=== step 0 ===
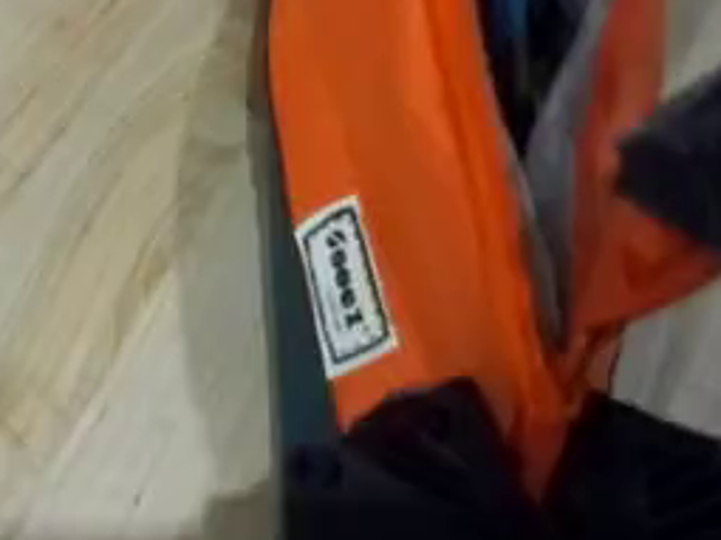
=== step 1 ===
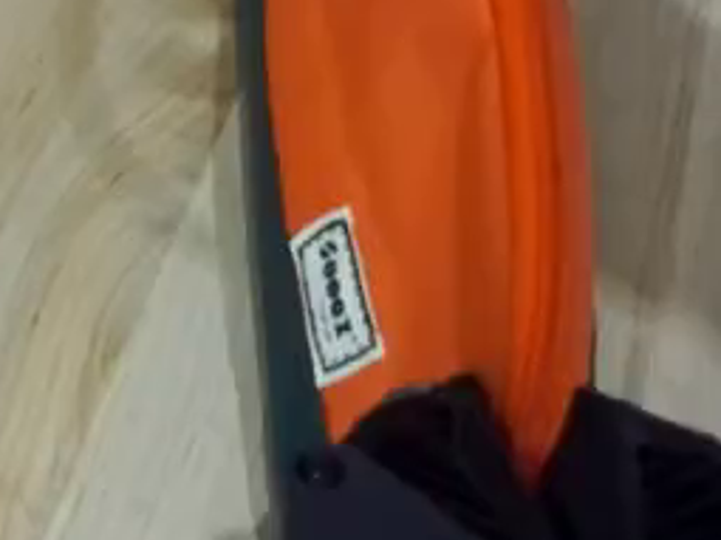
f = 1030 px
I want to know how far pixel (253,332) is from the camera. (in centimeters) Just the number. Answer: 27.6
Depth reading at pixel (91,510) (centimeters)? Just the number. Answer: 24.4
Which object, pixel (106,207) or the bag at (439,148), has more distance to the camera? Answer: pixel (106,207)
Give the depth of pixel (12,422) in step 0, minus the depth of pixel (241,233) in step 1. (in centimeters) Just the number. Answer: -4.7
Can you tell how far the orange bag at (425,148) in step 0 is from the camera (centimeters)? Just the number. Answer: 19.2
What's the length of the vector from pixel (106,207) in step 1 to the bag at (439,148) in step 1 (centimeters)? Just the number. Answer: 12.7
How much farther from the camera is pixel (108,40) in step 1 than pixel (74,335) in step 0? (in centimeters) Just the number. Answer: 5.8
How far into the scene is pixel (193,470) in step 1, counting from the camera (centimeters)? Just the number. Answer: 25.4
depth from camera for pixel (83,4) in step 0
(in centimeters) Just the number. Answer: 30.0
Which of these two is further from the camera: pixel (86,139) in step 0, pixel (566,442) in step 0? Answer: pixel (86,139) in step 0
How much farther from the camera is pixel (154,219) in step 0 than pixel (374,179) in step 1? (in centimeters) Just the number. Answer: 7.4
